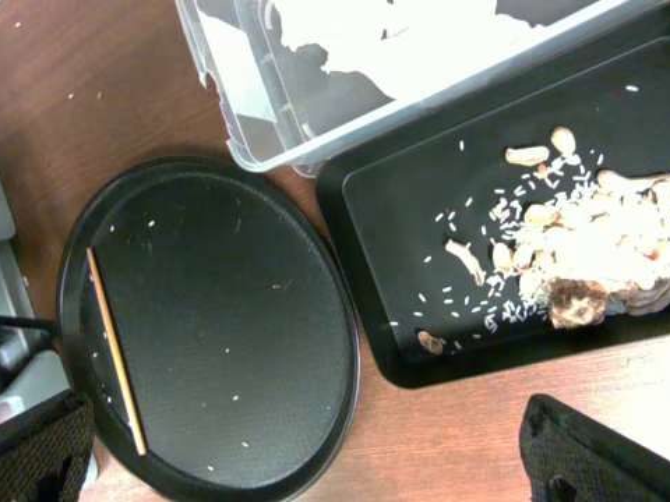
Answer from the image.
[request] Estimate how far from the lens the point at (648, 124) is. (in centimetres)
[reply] 31.3
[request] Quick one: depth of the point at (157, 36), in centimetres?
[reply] 43.9
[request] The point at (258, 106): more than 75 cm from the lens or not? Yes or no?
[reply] no
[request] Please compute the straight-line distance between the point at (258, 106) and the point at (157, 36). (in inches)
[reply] 7.2
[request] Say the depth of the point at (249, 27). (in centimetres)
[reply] 37.8
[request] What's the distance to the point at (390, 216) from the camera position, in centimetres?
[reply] 37.7
